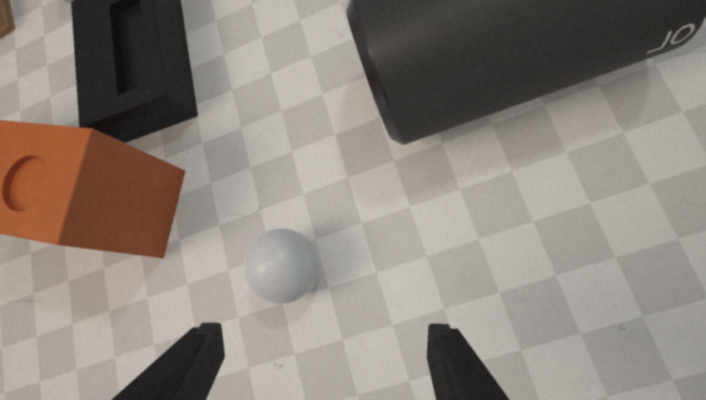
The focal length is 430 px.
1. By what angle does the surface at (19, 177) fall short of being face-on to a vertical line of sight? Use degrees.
0
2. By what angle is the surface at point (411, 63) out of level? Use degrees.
34
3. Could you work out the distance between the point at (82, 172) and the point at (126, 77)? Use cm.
8
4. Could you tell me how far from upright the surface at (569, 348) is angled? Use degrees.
90
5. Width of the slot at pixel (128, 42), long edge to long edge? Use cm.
2
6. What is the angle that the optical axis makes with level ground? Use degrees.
71
